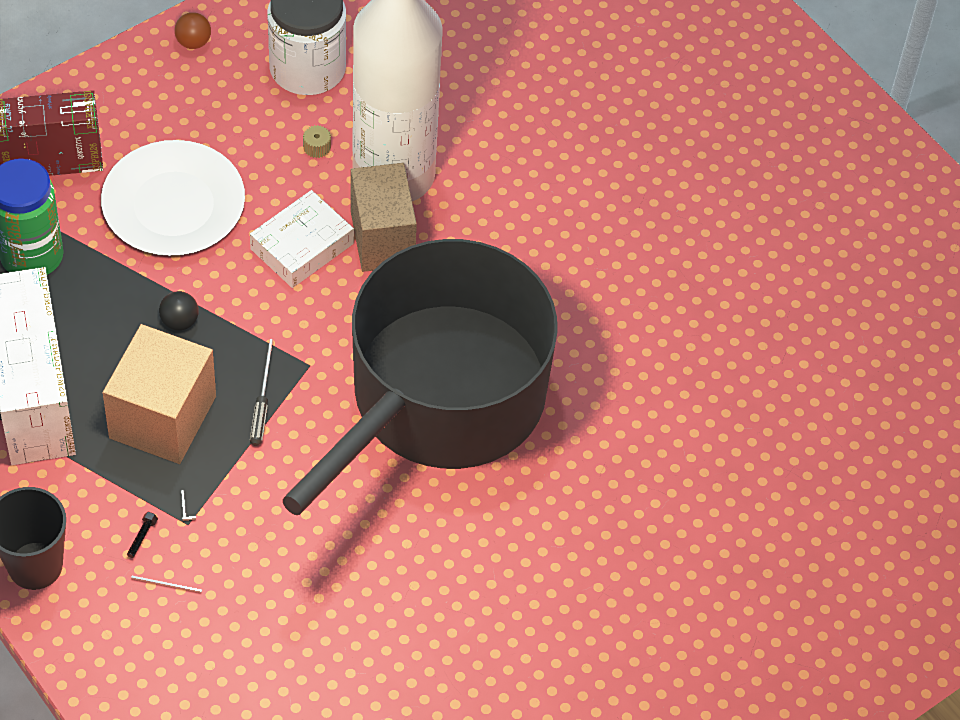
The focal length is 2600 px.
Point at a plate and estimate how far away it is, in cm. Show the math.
Pixel: (173, 197)
Edge pixels: (101, 197), (244, 197)
Size in pixels = 244 - 101 = 143 px
True size ≈ 14.8 cm
Depth = focal length · true size / size in pixels = 2600 · 14.8 / 143 = 269.1 cm
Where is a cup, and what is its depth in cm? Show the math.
Pixel: (32, 536)
Edge pixels: (33, 487), (33, 589)
Size in pixels = 589 - 487 = 102 px
True size ≈ 10.0 cm
Depth = focal length · true size / size in pixels = 2600 · 10.0 / 102 = 254.9 cm
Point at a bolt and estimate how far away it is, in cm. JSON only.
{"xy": [147, 523], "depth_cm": 250.5}
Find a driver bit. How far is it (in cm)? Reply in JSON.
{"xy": [166, 584], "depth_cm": 247.7}
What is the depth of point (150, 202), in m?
2.72
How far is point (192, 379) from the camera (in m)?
2.50
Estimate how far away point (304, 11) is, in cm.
272.7
